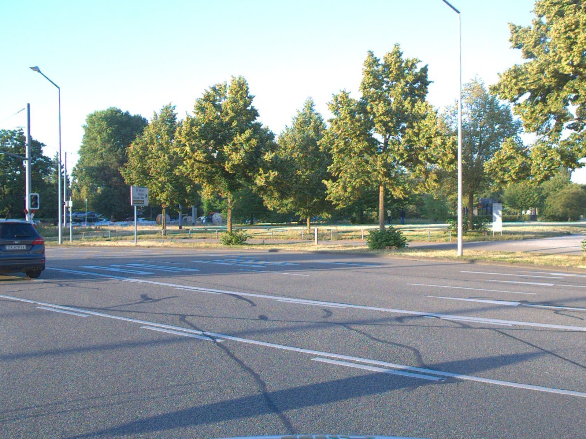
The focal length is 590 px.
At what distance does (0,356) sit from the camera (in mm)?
6448

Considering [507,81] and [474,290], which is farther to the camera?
[507,81]

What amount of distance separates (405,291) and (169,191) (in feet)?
113

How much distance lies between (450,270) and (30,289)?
11.8m

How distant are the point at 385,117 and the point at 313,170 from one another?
14.6 meters

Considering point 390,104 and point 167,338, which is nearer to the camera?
point 167,338

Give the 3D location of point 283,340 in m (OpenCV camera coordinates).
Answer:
(-0.12, 1.44, 7.42)

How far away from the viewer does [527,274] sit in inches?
668

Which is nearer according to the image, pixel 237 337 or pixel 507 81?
pixel 237 337

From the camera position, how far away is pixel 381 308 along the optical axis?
10279 mm

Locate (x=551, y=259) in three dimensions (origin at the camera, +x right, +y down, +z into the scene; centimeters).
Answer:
(906, 135, 2071)

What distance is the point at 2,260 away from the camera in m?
13.6

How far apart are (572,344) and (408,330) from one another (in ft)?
6.77

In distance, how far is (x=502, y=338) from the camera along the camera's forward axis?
24.9ft

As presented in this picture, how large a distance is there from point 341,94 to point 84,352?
21461mm

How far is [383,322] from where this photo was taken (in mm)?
8827

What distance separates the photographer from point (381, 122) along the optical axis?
87.0ft

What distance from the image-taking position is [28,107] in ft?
124

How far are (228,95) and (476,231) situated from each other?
1625cm

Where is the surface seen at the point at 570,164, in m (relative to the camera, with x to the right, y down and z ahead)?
(10.65, -2.04, 22.64)

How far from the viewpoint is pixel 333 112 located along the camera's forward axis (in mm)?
27008

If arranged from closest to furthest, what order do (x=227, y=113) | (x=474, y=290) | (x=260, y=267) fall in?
1. (x=474, y=290)
2. (x=260, y=267)
3. (x=227, y=113)

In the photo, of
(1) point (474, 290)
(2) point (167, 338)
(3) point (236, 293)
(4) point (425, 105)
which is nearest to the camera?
(2) point (167, 338)
